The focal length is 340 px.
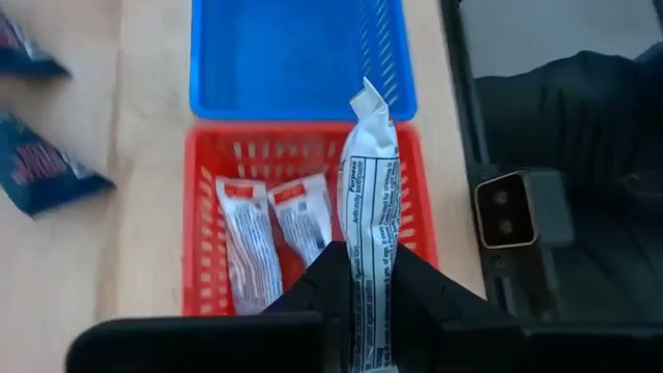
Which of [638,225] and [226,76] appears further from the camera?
[638,225]

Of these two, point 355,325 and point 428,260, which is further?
point 428,260

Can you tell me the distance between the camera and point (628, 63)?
50.6 cm

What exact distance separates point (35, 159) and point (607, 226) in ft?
2.02

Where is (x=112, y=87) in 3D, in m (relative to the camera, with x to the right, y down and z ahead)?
(-0.133, -0.062, 0.200)

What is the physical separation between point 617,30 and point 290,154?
5.634 ft

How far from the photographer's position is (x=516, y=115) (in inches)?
20.42

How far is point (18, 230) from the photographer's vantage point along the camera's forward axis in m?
0.18

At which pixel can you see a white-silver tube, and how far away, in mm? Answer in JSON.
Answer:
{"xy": [369, 207], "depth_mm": 85}

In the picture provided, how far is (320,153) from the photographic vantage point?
18.0cm

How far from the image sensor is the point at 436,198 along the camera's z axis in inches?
8.76

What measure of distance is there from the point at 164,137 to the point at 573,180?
1.870ft

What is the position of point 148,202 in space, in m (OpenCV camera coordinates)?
(-0.106, 0.007, 0.190)

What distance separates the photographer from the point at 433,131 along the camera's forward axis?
0.767 feet

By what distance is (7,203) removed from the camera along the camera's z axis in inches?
6.99

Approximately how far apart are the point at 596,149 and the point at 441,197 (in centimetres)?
41.5

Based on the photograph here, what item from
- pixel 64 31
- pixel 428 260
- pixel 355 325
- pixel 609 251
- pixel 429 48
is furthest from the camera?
pixel 609 251

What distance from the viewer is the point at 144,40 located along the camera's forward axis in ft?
0.69
